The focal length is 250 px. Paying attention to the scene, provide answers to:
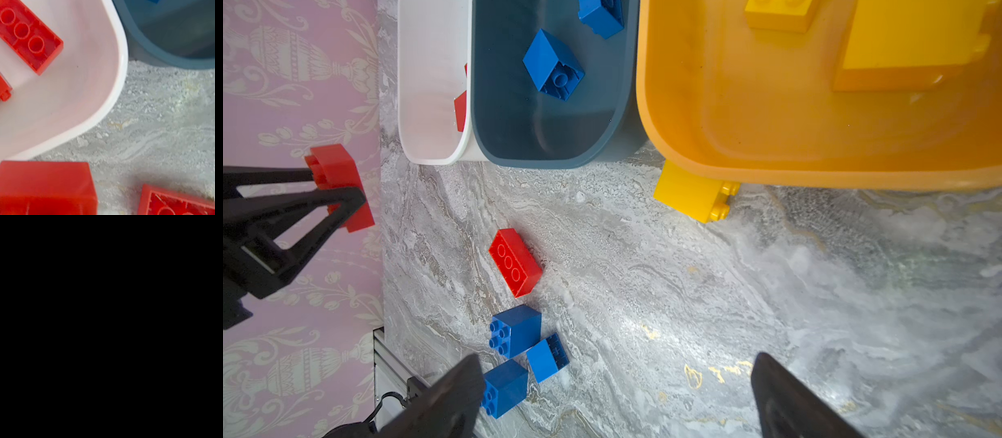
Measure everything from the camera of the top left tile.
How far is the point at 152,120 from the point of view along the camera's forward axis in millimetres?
232

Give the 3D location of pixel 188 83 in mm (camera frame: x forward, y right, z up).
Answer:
(237, 63, 19)

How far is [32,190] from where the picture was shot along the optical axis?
0.071 metres

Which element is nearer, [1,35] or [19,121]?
[1,35]

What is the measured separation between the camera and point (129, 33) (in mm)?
162

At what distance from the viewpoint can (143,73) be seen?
0.231 meters

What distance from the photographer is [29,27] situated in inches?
7.55

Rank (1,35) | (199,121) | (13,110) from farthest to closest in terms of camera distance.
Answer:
(199,121), (13,110), (1,35)

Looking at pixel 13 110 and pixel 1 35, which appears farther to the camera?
pixel 13 110

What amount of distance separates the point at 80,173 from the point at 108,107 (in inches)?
3.05

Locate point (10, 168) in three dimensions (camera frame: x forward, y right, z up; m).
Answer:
(0.081, -0.033, -0.019)

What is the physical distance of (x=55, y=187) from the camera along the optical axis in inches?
2.90

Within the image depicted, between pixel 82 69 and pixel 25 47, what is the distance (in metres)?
0.052

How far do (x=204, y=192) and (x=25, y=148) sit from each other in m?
0.156

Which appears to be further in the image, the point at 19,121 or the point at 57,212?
the point at 19,121

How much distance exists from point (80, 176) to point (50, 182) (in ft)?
0.034

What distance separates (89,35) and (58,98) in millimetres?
56

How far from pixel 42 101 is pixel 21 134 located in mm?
32

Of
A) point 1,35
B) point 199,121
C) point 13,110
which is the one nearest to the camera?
point 1,35

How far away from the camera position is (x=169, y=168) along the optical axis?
0.233 metres

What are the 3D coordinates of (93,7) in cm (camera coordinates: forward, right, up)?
(17.7, -1.1, 6.5)

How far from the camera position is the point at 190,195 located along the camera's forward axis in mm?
227

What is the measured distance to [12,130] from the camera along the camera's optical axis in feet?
0.687
